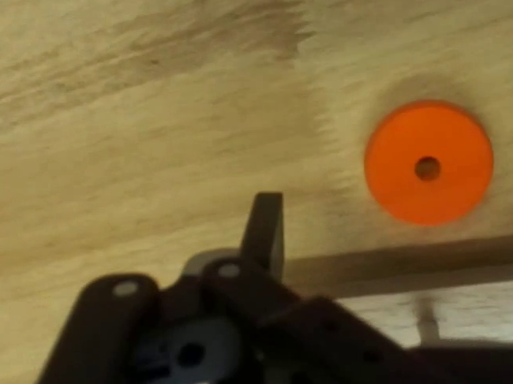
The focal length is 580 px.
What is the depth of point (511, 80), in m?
0.170
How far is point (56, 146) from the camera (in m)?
0.183
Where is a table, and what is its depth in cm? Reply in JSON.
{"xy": [58, 177], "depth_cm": 18.5}
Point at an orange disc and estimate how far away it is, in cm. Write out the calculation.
Location: (401, 165)
Endpoints: (364, 163), (493, 163)
Apparent size = 493 − 364 = 129 px
Real size ≈ 3.8 cm
Depth = focal length × real size ÷ apparent size = 580 × 3.8 ÷ 129 = 17.1 cm
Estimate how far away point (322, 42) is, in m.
0.171
